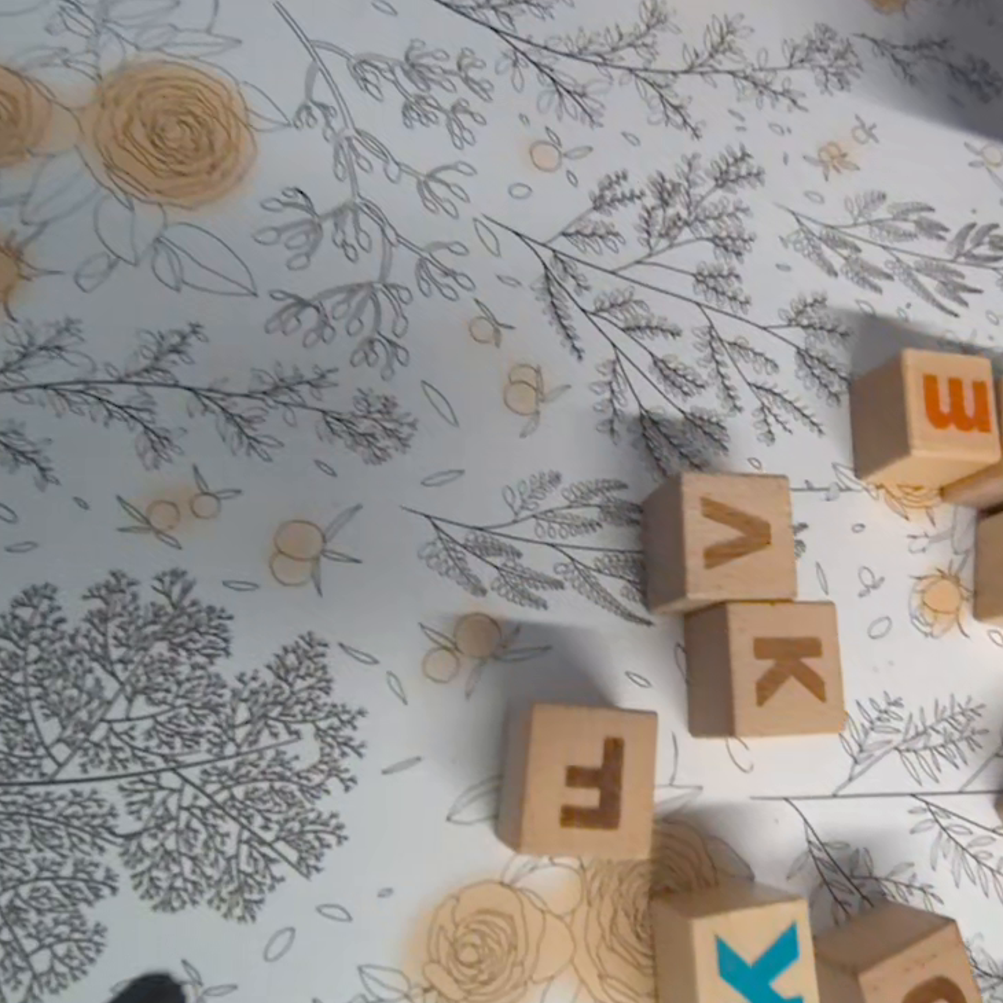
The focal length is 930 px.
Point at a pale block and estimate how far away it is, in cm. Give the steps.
Location: (715, 521)
Opposite edges: (715, 473), (721, 602)
Size in the image = √((721 − 715)² + (602 − 473)²) = 129 px
Physical size ≈ 2.9 cm
Depth = focal length × physical size ÷ size in the image = 930 × 2.9 ÷ 129 = 20.9 cm
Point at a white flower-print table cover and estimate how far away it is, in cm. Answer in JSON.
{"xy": [73, 190], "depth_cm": 22.5}
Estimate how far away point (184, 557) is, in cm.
21.4
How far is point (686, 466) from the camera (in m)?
0.26
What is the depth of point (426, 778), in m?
0.22
